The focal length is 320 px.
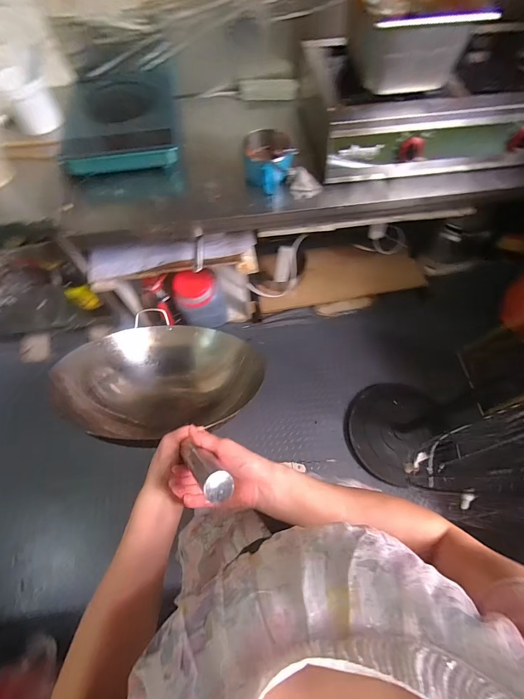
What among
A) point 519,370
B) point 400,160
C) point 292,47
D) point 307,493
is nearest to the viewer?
point 307,493

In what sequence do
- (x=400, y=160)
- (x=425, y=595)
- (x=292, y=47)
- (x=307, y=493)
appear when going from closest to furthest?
(x=425, y=595), (x=307, y=493), (x=400, y=160), (x=292, y=47)

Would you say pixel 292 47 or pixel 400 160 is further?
pixel 292 47

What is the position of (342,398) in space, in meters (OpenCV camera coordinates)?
(0.360, 0.220, 1.439)

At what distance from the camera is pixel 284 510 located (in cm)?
36.4

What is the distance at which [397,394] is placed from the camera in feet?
4.381

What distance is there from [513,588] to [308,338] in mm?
1351

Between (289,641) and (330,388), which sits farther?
(330,388)

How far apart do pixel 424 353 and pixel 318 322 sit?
504 millimetres

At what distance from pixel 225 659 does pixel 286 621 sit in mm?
43

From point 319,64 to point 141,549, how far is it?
119.9 centimetres

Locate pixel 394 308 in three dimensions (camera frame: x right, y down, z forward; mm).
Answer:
(635, -196, 1544)

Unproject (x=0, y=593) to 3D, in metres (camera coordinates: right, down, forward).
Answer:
(-0.867, 0.809, 1.069)

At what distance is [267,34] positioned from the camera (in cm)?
102.1

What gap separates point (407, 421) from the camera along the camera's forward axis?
1292 mm

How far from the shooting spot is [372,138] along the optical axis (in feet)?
2.694

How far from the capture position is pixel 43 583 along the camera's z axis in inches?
43.11

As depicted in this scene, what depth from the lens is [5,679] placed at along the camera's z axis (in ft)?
2.539

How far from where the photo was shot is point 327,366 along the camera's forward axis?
154.3 centimetres

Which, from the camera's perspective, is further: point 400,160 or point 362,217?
point 362,217

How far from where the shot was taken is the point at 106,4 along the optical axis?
92.0cm

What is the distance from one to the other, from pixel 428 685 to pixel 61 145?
119.4 centimetres

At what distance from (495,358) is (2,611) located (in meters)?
2.187
